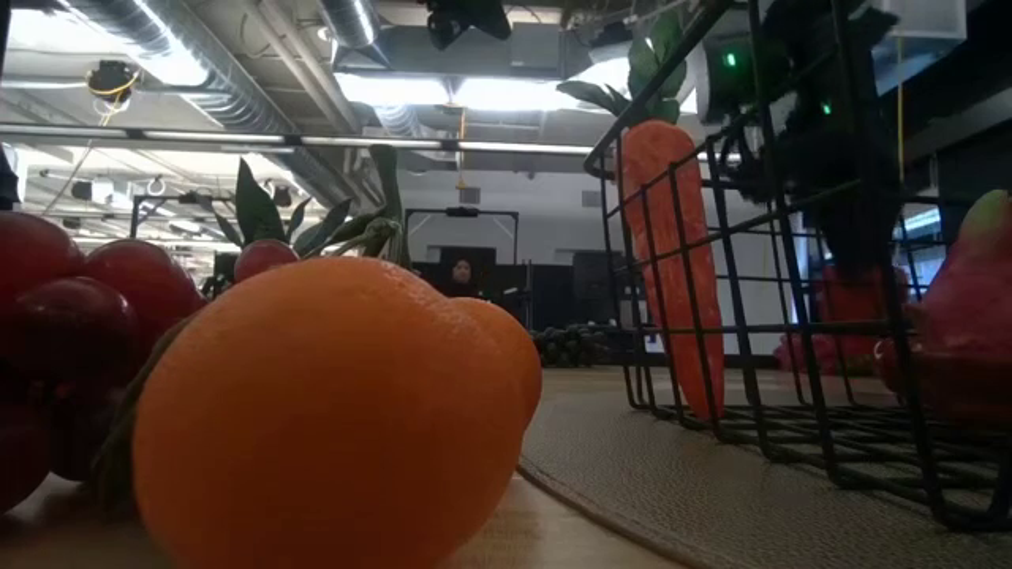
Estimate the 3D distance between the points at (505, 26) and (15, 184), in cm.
42.4
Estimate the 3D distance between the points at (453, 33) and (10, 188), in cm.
41.4
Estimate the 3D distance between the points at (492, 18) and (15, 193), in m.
0.418
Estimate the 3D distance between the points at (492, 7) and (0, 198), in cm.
42.2
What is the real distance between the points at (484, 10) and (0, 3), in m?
0.382
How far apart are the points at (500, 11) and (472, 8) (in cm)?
2.5
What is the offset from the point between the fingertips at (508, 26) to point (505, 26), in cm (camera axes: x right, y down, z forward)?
-0.3, 0.2, -0.4
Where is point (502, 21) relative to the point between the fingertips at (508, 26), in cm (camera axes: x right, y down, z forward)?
-0.6, -0.2, -0.5
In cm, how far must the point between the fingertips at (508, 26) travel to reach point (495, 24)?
1.2
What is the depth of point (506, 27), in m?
0.459
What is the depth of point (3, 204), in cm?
41.0
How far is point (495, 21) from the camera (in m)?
0.457
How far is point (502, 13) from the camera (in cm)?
45.7
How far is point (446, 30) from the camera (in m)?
0.556
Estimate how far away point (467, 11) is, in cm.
45.8
